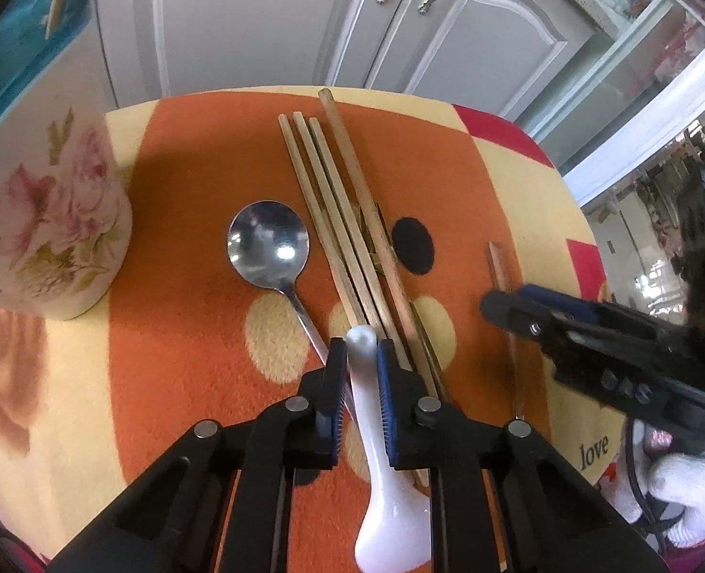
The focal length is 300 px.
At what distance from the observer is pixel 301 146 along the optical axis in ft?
0.547

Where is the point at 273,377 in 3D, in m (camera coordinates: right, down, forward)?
(-0.035, 0.041, 0.124)

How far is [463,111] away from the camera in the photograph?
0.779 feet

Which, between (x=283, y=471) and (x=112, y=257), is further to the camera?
(x=112, y=257)

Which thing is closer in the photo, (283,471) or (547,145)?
(283,471)

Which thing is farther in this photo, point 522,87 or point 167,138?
point 522,87

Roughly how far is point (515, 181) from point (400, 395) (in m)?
0.228

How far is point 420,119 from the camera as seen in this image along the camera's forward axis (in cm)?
21.1

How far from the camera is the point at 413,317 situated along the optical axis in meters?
0.143

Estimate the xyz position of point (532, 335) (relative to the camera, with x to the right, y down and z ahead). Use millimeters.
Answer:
(85, 24, 120)

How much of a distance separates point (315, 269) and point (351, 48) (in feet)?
1.397

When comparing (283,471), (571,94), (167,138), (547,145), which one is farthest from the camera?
(547,145)

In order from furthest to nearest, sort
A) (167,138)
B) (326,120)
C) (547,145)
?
(547,145)
(326,120)
(167,138)

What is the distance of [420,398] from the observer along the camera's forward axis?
80 millimetres

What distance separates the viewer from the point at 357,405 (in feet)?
0.407

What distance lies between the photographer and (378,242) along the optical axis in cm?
14.9

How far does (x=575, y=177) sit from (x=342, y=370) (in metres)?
0.731

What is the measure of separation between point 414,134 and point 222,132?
140 mm

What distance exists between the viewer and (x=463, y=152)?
0.212 m

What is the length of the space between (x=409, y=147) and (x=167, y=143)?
168 mm

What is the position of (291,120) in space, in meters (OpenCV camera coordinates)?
(-0.042, -0.112, 0.174)

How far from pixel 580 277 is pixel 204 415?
0.298 metres

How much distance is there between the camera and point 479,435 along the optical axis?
6.9 centimetres
